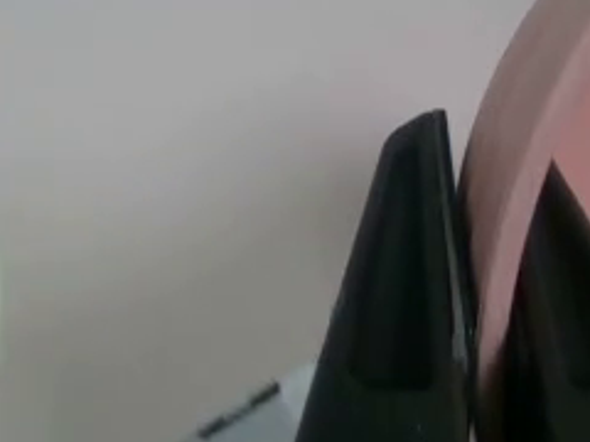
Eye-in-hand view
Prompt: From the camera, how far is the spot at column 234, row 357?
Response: ~33.3 cm

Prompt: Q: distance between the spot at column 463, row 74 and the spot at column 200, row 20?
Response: ~17.4 cm

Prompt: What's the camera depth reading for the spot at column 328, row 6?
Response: ~46.0 cm

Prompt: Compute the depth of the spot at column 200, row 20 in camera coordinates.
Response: ~40.6 cm

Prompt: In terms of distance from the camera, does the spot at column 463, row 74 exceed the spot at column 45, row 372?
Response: yes

